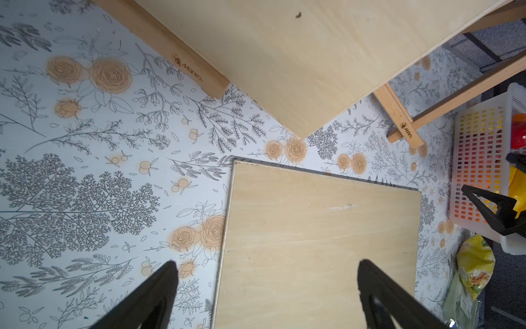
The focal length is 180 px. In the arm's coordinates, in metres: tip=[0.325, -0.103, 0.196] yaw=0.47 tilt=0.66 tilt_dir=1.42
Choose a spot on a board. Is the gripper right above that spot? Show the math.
Board: pixel (307, 223)
Where the gripper would land: (213, 208)
Gap right in the image ≈ 0.156 m
Gap up in the image ≈ -0.035 m
Image right, in the arm's axes = (cos(yaw), sin(yaw)) = (cos(0.47), sin(0.47)) = (0.892, 0.453)
Image up, in the arm's axes = (-sin(yaw), cos(yaw)) = (-0.453, 0.892)
Move = gap right × image right + gap up × image up = 0.156 × (0.892, 0.453) + (-0.035) × (-0.453, 0.892) = (0.155, 0.039) m
New position = tip + move = (0.325, -0.103) + (0.155, 0.039) = (0.480, -0.064) m
Length of the move = √(0.155² + 0.039²) = 0.160 m
Lined up (within 0.02 m)? 0.160 ≥ 0.02, so no
